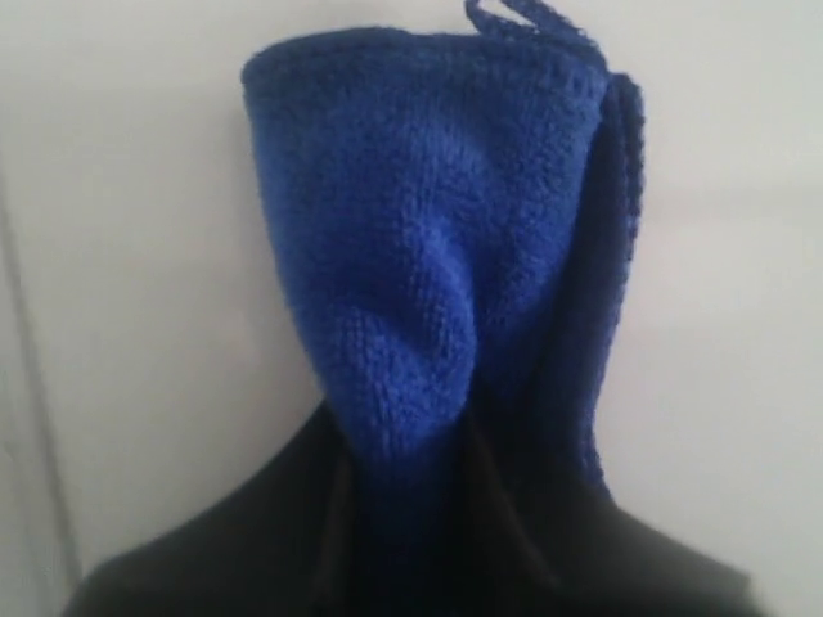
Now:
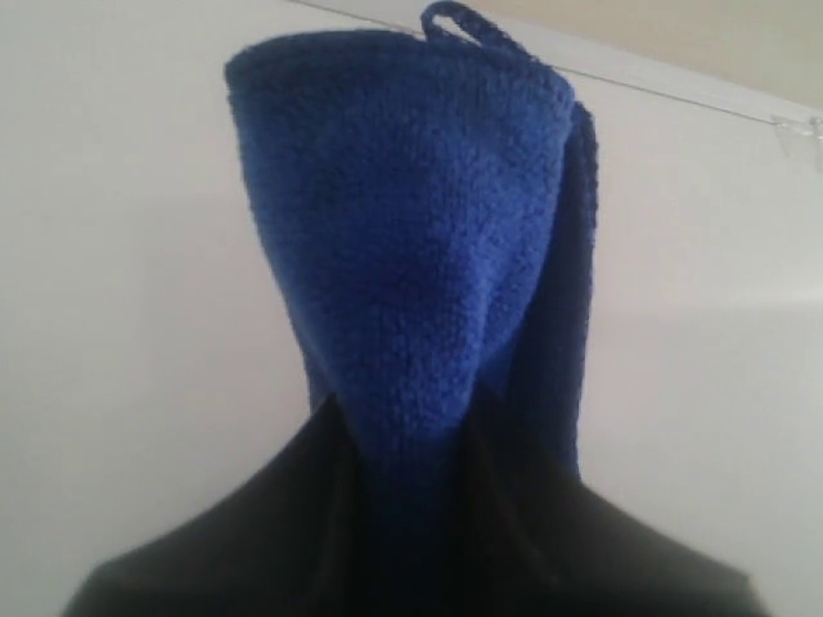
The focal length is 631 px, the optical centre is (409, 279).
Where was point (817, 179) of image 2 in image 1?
out of view
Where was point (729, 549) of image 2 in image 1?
out of view
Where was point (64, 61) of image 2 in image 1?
out of view
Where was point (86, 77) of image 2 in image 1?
out of view
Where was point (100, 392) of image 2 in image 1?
[194, 249]
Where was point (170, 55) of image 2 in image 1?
out of view
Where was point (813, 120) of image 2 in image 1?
out of view
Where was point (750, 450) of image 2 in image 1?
out of view
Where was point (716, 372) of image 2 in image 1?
out of view
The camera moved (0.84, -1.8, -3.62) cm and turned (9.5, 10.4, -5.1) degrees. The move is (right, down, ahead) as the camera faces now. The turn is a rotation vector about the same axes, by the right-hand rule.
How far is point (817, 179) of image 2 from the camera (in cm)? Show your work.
Match in image 1: out of view, so can't triangulate
Estimated depth ≈ 33.6 cm
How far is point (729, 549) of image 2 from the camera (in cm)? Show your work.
Match in image 1: out of view, so can't triangulate
Estimated depth ≈ 26.0 cm
